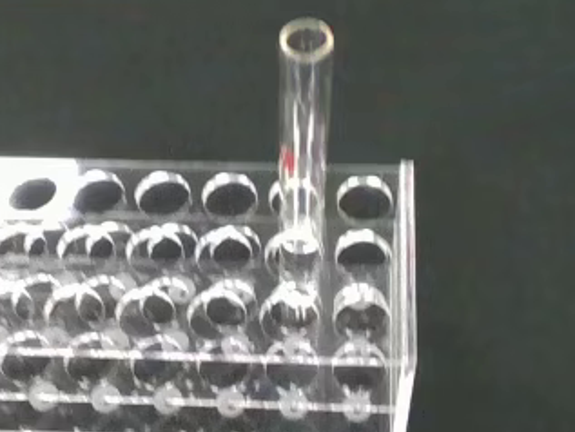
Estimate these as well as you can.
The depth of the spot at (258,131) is 500 millimeters.
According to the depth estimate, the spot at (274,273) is 395 millimeters from the camera.
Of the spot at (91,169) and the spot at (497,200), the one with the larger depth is the spot at (497,200).
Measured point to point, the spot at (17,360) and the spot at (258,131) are 157 millimeters apart.
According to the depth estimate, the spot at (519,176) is 481 millimeters from the camera.
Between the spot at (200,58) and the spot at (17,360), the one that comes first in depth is the spot at (17,360).
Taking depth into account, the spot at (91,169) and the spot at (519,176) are 188 millimeters apart.
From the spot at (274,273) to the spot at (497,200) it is 126 millimeters.
